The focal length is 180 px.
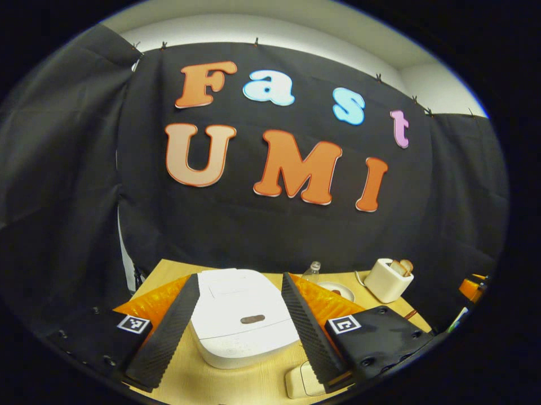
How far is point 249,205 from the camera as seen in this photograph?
2.446ft

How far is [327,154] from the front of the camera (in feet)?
2.281

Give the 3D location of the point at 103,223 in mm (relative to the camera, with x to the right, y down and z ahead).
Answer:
(-747, 115, 551)

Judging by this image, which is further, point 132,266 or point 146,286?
point 132,266

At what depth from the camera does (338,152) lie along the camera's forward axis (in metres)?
0.687

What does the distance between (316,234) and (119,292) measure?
3.826 feet

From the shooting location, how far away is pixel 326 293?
4.25 inches

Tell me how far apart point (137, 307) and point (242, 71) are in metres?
0.935

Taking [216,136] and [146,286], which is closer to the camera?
[146,286]

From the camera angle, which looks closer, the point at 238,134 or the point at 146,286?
the point at 146,286

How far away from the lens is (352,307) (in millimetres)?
87

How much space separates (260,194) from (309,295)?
64.4 centimetres

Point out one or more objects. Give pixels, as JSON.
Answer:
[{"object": "rice cooker", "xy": [242, 315]}]

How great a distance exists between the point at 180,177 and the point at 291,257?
0.657 m

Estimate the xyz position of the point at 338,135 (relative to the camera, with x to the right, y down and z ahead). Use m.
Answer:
(0.293, -0.307, 0.667)

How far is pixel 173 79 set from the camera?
1.924 ft

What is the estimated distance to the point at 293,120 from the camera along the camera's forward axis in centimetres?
67.7

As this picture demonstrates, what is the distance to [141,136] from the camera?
64.8cm
